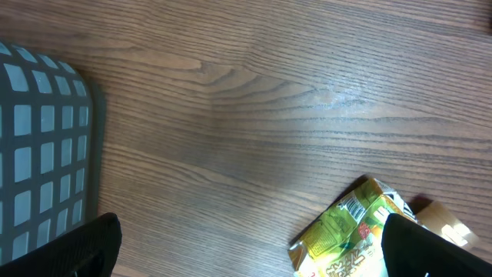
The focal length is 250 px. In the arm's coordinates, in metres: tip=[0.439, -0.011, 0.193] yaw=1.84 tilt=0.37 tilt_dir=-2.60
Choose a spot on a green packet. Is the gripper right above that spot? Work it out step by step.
Green packet: at (337, 250)
Where the gripper would land: (263, 151)
Offset right in the image ≈ 0.079 m
Offset up in the image ≈ -0.096 m
Image right, in the arm's axes = (cos(yaw), sin(yaw)) = (cos(1.84), sin(1.84)) = (-0.266, 0.964)
Image up, in the arm's axes = (-sin(yaw), cos(yaw)) = (-0.964, -0.266)
Move = offset right · image right + offset up · image up = 0.079 · (-0.266, 0.964) + (-0.096) · (-0.964, -0.266) = (0.072, 0.102) m
Target = tip + move = (0.439, -0.011) + (0.072, 0.102) = (0.511, 0.091) m
Distance to move = √(0.072² + 0.102²) = 0.125 m
Lined up (within 0.02 m)? 0.125 ≥ 0.02, so no
